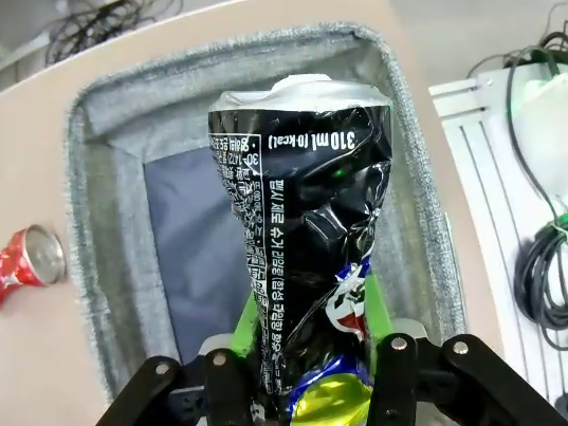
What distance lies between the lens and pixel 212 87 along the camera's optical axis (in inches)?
10.01

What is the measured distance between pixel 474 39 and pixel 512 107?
1.032m

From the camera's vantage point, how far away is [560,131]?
1.122 feet

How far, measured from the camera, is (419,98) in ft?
1.007

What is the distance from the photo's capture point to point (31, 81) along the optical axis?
0.318m

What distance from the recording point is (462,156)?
439 millimetres

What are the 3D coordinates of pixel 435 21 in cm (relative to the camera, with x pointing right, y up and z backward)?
(55.9, 71.2, -122.8)

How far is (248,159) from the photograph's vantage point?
9.3 centimetres

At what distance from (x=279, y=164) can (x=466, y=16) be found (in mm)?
1531

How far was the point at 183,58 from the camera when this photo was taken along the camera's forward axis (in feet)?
0.752

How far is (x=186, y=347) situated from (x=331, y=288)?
21.2 cm

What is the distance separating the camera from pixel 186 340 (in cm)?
28.2

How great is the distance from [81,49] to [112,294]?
1.418 m

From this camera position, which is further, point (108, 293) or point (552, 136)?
point (552, 136)

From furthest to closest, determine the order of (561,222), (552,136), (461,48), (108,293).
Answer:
1. (461,48)
2. (561,222)
3. (552,136)
4. (108,293)

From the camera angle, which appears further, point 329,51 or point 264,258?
point 329,51

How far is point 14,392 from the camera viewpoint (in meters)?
0.284

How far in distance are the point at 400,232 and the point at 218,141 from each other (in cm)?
21.3

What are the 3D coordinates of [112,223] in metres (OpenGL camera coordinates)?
(-0.133, -0.009, -0.278)

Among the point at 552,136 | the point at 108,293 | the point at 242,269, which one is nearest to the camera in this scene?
the point at 108,293

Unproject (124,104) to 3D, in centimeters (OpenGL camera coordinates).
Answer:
(-11.3, 7.6, -24.8)

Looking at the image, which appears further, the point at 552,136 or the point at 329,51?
the point at 552,136

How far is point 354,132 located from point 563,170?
41.2 centimetres
